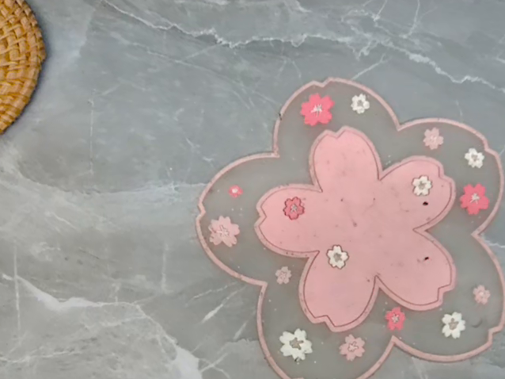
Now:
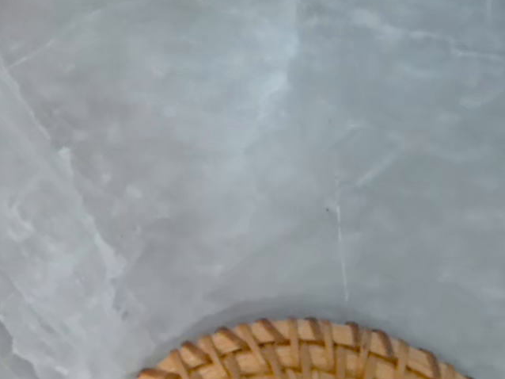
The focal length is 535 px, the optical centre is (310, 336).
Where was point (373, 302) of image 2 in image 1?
[101, 137]
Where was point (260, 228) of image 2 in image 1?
[58, 106]
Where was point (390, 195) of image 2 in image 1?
[114, 99]
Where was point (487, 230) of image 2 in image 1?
[150, 115]
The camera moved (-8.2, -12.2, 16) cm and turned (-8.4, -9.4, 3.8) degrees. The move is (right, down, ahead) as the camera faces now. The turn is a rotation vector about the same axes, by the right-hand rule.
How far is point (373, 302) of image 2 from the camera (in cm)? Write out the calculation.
In image 1: (101, 137)
Lens distortion: small, but non-square pixels can throw off triangulation
Depth ≈ 11.0 cm
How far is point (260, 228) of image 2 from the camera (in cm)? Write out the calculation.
In image 1: (58, 106)
Lens distortion: small, but non-square pixels can throw off triangulation
Depth ≈ 11.5 cm
